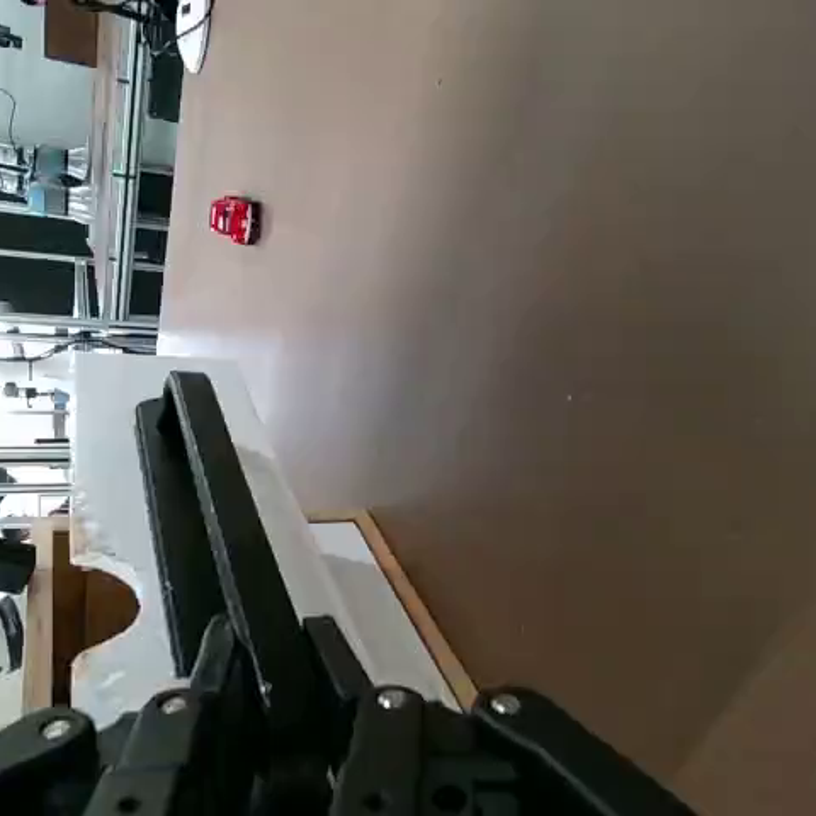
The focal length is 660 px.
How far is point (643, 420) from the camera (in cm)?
23.6
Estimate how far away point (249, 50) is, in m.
0.748
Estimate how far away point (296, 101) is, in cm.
59.1
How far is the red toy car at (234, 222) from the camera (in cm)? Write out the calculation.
True span ≈ 4.9 cm
Opposite edges: (234, 196), (234, 242)
Span in the image = 242 - 196 = 46 px
Distance from the camera = focal length · true span / span in the image = 660 · 4.9 / 46 = 70.3 cm
